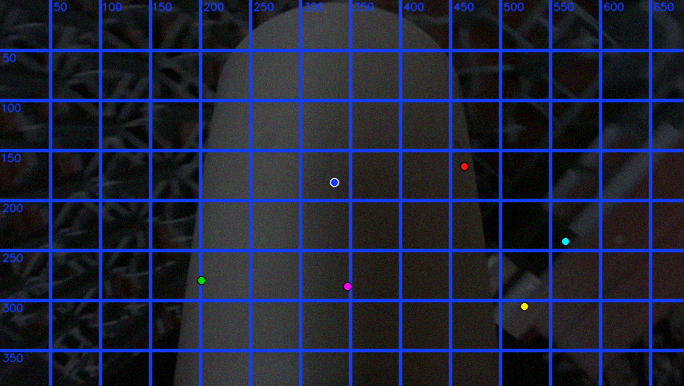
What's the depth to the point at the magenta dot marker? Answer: I'd say 63 mm.
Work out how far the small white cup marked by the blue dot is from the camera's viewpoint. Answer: Around 69 mm.
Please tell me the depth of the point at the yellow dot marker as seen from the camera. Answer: Somewhere near 312 mm.
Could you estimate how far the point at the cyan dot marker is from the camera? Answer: Close to 205 mm.
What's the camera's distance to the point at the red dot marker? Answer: It's roughly 87 mm from the lens.
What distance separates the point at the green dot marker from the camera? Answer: Its depth is about 75 mm.
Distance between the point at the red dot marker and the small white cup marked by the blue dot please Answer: Roughly 34 mm.
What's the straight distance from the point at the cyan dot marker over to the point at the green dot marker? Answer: Approximately 196 mm.
